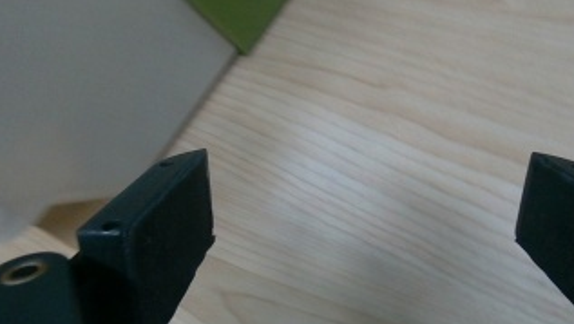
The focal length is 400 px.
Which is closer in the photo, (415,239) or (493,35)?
(415,239)

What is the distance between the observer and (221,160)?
0.645 ft

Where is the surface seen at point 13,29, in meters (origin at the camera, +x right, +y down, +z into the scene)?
(-0.078, -0.038, 0.120)

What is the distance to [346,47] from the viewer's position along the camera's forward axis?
0.736 ft

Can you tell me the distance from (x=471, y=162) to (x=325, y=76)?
89mm

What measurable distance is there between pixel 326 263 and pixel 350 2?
0.166 m

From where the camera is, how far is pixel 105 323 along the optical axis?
0.066 m

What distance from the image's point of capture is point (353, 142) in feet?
0.628

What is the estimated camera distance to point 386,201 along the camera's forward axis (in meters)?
0.174

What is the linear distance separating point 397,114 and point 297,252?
0.086 meters

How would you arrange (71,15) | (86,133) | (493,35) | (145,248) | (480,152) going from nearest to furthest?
(145,248), (71,15), (86,133), (480,152), (493,35)

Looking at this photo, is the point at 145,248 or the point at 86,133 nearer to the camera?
the point at 145,248

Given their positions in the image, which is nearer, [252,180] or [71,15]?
[71,15]

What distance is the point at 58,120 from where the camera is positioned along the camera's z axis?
0.143 metres

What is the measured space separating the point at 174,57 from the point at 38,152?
0.070 m

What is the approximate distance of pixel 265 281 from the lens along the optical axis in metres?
0.164

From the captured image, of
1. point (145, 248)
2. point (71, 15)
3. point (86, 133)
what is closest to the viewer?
point (145, 248)

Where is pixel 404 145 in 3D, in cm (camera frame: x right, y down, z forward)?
(5.7, -0.8, 18.6)

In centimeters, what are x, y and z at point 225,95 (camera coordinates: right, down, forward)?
(-3.3, -3.7, 21.8)

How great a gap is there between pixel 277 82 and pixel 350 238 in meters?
0.097

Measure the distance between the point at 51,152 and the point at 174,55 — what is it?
0.067 m

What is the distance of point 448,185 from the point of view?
0.173 meters

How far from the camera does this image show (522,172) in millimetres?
171
